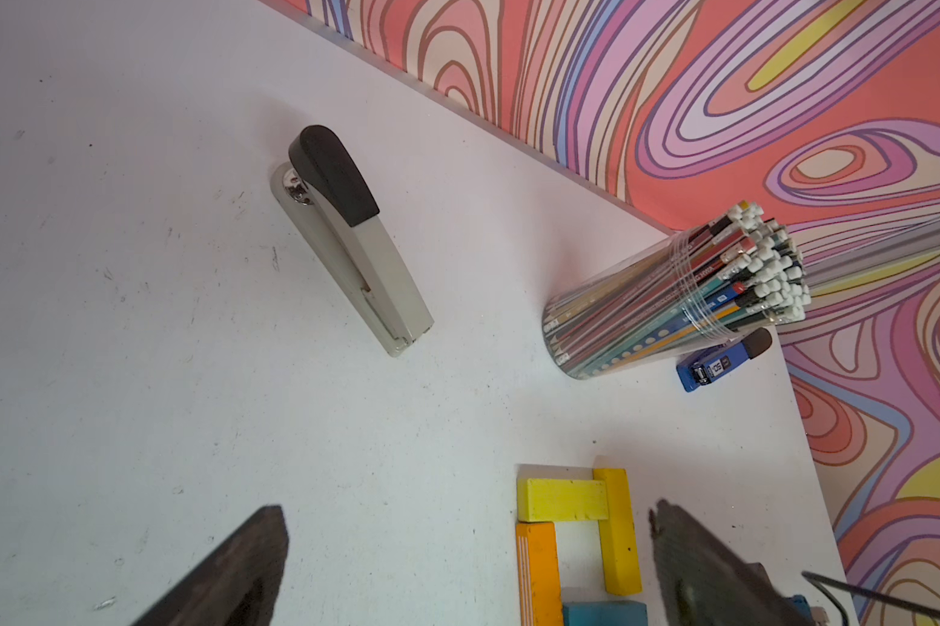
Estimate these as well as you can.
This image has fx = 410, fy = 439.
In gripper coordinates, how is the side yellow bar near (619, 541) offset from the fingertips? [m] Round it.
0.13m right, then 0.23m down, then 0.16m forward
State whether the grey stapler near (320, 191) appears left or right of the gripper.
Left
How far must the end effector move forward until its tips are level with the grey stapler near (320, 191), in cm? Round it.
19cm
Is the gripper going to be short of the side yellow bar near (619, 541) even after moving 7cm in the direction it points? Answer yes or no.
Yes
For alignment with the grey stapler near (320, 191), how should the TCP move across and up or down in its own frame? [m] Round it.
0.09m left, then 0.03m up
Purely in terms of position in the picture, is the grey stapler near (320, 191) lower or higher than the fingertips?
Higher
